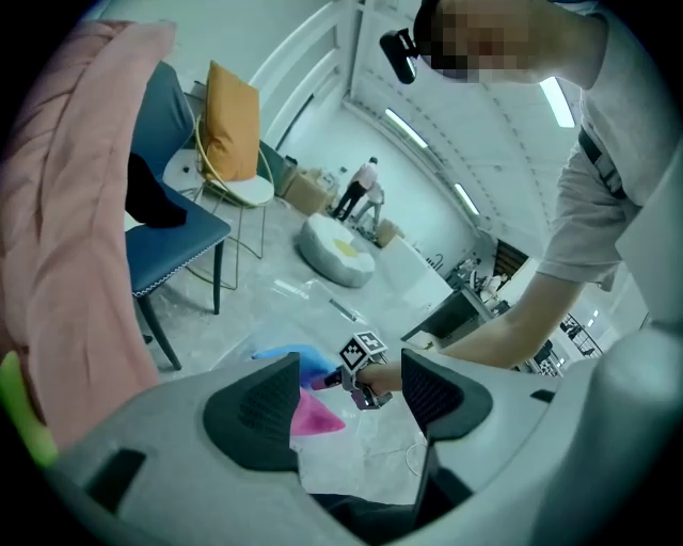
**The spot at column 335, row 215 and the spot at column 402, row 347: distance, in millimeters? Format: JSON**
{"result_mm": 2800}

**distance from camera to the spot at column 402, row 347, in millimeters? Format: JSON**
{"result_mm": 1341}

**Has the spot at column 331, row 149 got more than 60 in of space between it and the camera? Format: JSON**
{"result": true}

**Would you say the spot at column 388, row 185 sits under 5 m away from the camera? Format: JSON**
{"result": true}

